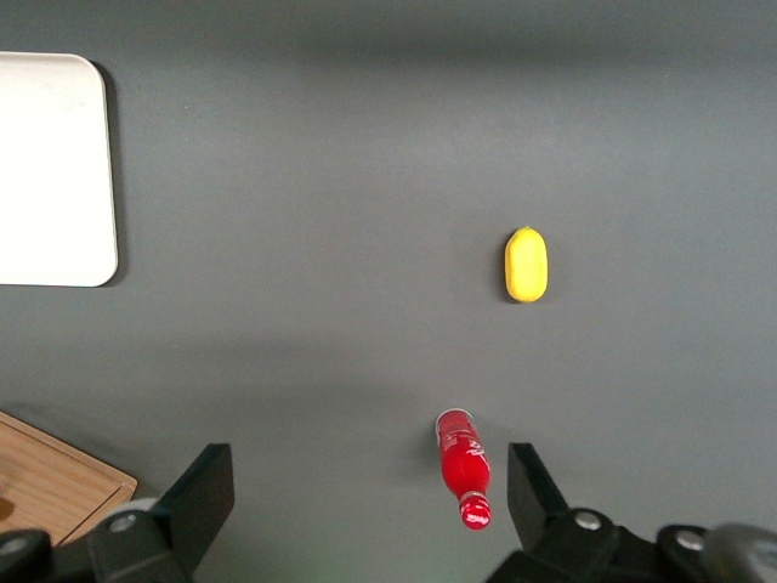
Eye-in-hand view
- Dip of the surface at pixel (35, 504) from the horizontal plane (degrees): 81
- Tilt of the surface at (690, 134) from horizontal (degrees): 0
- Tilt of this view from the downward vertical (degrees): 9
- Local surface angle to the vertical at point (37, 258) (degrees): 90
